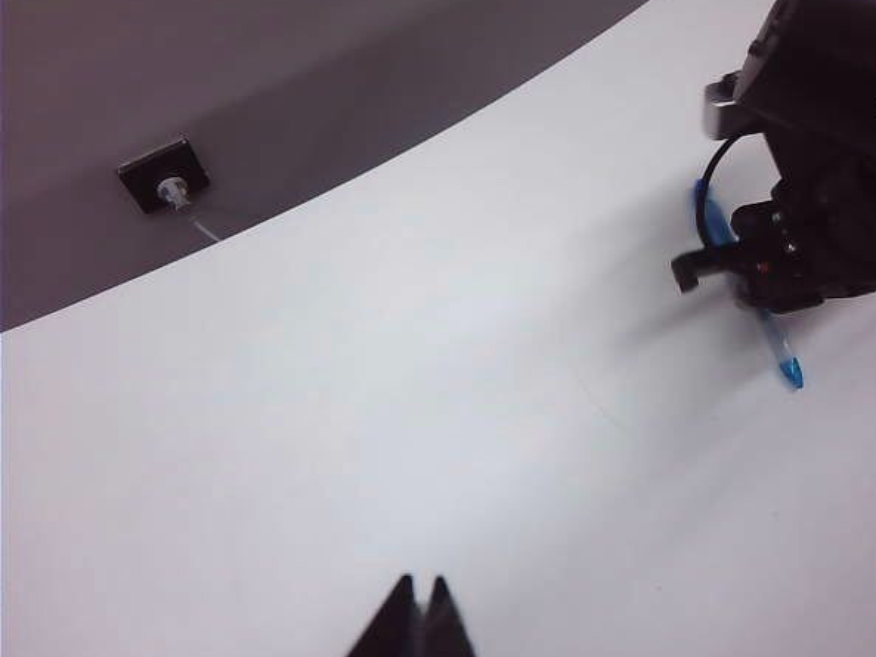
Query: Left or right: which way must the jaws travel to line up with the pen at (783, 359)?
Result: Right.
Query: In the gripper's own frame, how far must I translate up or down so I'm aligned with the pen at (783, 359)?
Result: Down: 13.1 centimeters.
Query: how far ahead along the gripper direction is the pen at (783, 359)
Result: About 28.5 centimeters.
